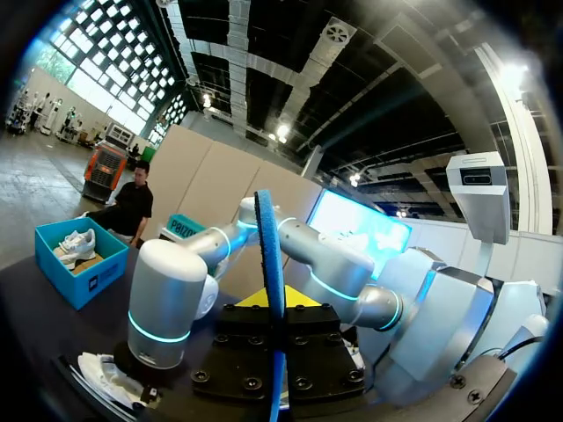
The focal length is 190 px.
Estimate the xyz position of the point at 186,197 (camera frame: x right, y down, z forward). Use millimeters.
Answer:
(-1208, -232, 2172)

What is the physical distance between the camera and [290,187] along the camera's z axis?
7.273ft

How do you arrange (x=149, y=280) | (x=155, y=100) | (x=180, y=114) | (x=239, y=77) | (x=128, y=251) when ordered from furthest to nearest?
(x=180, y=114) > (x=155, y=100) > (x=239, y=77) > (x=128, y=251) > (x=149, y=280)

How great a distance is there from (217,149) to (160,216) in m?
1.18

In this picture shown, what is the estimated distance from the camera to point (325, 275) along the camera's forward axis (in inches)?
13.77

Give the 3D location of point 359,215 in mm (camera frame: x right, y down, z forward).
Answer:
(811, 4, 1786)

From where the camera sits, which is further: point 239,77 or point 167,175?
point 239,77

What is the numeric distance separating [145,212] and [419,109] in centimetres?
568.9

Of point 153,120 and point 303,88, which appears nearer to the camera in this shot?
point 303,88

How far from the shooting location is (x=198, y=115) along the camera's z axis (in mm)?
6900

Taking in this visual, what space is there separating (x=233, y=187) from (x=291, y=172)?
28.90 inches

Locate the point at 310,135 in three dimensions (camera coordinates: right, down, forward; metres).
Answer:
(1.138, -3.021, 6.549)

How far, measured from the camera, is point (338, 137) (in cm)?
554.9

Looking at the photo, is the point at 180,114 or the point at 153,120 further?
the point at 180,114

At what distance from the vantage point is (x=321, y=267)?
0.36 metres

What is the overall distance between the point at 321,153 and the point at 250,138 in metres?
3.02

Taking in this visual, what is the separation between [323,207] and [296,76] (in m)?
3.96

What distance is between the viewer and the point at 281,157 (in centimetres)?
752.9

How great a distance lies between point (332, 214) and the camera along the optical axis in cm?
192.8

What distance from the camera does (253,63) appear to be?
3825 mm

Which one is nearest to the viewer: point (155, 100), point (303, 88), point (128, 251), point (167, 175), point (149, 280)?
point (149, 280)

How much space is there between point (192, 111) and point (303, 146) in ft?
17.59

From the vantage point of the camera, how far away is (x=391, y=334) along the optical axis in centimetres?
36.8
